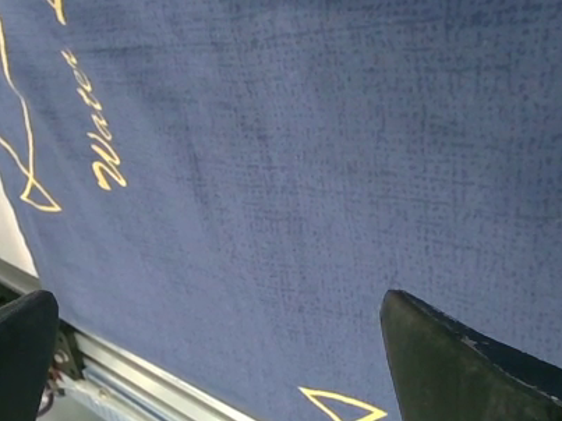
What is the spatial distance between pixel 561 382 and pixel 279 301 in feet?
0.62

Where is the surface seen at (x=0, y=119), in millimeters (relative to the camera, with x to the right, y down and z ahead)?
(-196, -64, 367)

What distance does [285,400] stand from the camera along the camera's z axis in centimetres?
31.3

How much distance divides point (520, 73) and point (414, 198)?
56mm

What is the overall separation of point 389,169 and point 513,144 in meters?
0.04

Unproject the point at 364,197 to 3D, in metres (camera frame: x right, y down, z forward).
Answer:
(0.032, -0.005, 0.214)

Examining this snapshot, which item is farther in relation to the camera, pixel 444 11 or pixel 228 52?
pixel 228 52

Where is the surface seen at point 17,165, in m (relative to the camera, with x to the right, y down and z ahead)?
(-0.193, -0.033, 0.385)

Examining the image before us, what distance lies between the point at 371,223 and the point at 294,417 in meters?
0.15

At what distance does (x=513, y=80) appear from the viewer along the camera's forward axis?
16.4cm

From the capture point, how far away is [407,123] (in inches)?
7.51

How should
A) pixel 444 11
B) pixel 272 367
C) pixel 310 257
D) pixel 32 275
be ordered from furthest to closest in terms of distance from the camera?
pixel 32 275 > pixel 272 367 > pixel 310 257 > pixel 444 11

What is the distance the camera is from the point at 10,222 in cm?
45.0

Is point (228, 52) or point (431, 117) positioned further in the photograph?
point (228, 52)

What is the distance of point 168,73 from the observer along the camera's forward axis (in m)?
0.25

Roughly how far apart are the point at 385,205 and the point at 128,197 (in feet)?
0.54

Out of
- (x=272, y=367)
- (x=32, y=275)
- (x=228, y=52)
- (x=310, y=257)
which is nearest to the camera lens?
(x=228, y=52)

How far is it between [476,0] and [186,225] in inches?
7.13

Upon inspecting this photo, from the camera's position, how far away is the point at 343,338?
259mm

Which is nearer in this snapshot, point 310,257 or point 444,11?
point 444,11

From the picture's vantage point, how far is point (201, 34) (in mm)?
226

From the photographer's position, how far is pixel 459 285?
0.679 feet

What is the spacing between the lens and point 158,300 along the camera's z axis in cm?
34.9
